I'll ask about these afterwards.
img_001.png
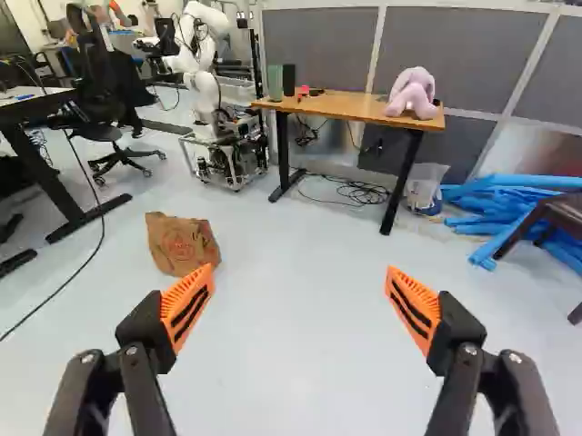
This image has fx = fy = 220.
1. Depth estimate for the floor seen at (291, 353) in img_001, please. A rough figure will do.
902 mm.
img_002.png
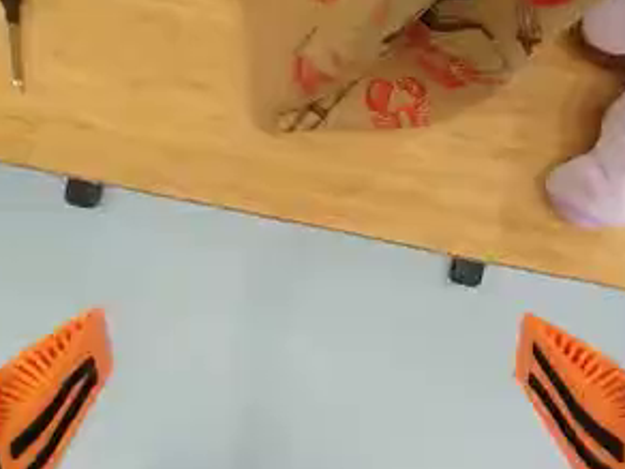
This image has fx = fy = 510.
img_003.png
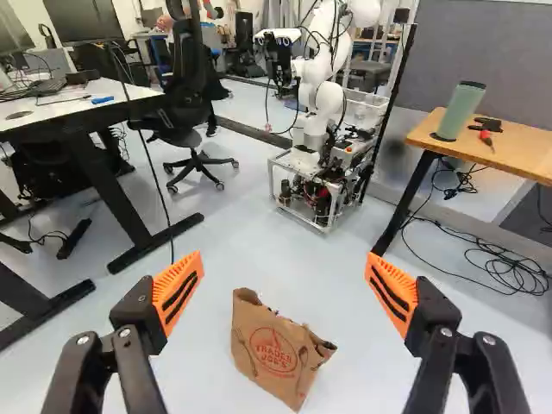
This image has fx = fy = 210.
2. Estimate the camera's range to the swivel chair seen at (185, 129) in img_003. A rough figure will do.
1556 mm.
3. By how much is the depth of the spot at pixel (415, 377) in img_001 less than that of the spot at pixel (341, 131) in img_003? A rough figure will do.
450 mm.
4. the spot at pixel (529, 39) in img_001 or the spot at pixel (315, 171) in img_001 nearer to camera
The spot at pixel (529, 39) in img_001.
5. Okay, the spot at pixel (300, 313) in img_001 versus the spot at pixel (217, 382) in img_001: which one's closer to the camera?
The spot at pixel (217, 382) in img_001.
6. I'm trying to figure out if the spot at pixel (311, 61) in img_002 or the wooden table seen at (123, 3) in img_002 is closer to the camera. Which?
The spot at pixel (311, 61) in img_002.
